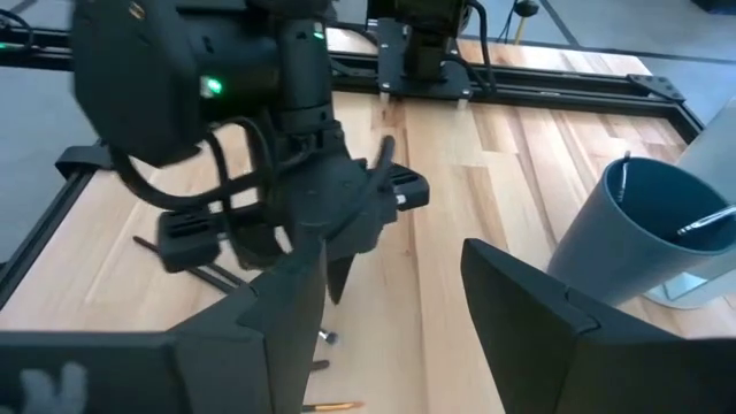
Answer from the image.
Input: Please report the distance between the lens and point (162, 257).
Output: 20.2 cm
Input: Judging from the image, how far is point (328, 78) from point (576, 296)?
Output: 18.4 cm
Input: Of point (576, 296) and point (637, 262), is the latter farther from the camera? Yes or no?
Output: yes
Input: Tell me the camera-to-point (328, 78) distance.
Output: 21.8 cm
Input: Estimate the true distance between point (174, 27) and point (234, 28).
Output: 3.3 cm
